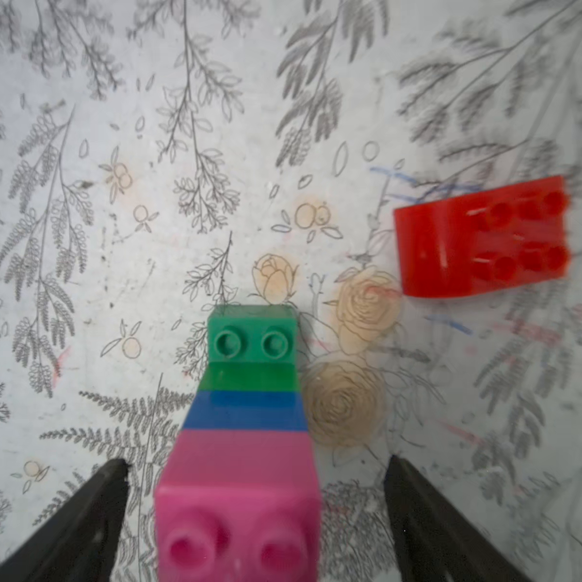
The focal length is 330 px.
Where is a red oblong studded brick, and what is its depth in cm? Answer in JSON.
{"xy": [482, 238], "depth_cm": 10.7}
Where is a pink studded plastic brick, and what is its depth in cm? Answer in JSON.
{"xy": [237, 478], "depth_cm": 6.3}
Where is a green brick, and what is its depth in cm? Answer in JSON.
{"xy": [252, 343], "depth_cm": 11.3}
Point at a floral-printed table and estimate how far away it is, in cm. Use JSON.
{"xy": [97, 202], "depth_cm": 12.8}
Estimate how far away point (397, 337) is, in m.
0.133
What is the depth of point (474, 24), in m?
0.114
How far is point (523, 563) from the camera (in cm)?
14.9
